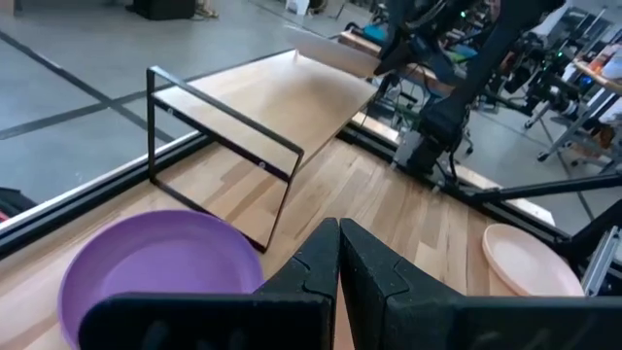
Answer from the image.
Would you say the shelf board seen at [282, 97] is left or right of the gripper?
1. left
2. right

1. left

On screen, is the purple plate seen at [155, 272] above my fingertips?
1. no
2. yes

1. no

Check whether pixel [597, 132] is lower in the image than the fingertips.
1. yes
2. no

2. no

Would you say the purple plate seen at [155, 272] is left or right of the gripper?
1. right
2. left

2. left

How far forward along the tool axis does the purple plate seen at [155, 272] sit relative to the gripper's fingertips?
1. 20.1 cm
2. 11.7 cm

1. 20.1 cm

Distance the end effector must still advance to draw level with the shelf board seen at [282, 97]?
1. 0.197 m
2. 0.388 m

2. 0.388 m

